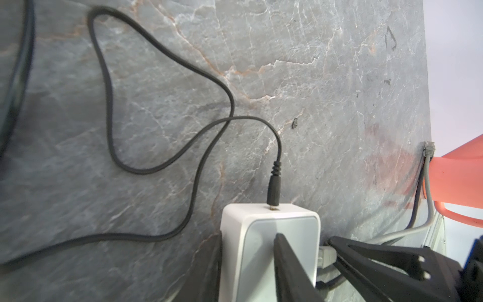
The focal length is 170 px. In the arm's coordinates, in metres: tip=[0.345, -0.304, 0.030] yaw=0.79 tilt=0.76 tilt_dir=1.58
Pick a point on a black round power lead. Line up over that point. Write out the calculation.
Black round power lead: pixel (273, 188)
Spot straight below the gripper: (243, 246)
Gap right in the image ≈ 0.023 m
Gap up in the image ≈ 0.027 m
Image right, in the arm's axes = (cos(yaw), sin(yaw)) = (cos(0.79), sin(0.79)) = (0.704, 0.710)
Image up, in the arm's axes = (-sin(yaw), cos(yaw)) = (-0.710, 0.704)
Move = gap right * image right + gap up * image up = 0.023 * (0.704, 0.710) + 0.027 * (-0.710, 0.704) = (-0.003, 0.035) m
Target = tip + move = (0.345, -0.304) + (-0.003, 0.035) = (0.342, -0.269) m
Distance to move = sqrt((-0.003)^2 + 0.035^2) = 0.035 m
Lined up already (within 0.02 m)? 0.035 >= 0.02, so no
